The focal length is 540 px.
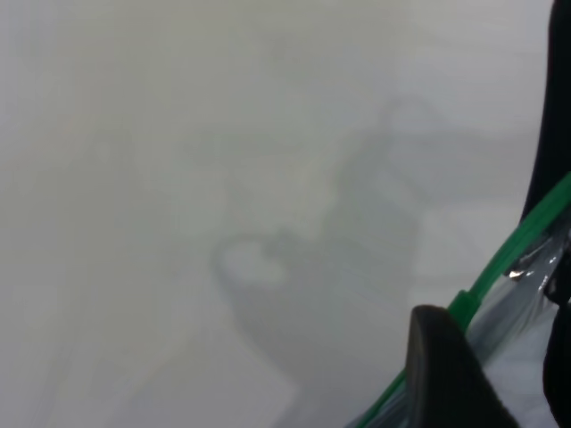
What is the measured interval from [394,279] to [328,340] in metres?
0.058

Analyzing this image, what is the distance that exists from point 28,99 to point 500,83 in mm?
344

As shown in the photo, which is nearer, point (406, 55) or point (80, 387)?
point (80, 387)

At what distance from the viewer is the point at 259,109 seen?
39.3 centimetres

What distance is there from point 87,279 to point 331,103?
20.5cm

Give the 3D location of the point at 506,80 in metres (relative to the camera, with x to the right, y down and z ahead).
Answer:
(0.164, -0.107, 0.422)

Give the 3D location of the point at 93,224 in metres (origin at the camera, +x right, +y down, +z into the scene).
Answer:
(-0.125, 0.002, 0.347)

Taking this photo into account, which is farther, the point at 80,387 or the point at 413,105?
the point at 413,105

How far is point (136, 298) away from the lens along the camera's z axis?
0.327 metres

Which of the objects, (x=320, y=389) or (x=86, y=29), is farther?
(x=86, y=29)

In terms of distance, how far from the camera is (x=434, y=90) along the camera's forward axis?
410mm

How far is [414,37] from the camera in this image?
436 mm

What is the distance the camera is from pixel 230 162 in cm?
37.3

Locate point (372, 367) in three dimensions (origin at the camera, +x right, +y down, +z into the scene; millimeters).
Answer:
(46, 85, 314)

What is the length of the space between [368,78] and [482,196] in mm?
121

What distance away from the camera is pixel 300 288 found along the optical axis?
33.4 centimetres

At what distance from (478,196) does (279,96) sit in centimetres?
15.7

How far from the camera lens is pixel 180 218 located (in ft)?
1.156

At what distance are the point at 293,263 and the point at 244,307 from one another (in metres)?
0.042

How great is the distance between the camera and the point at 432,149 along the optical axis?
0.387 meters

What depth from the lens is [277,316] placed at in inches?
12.80
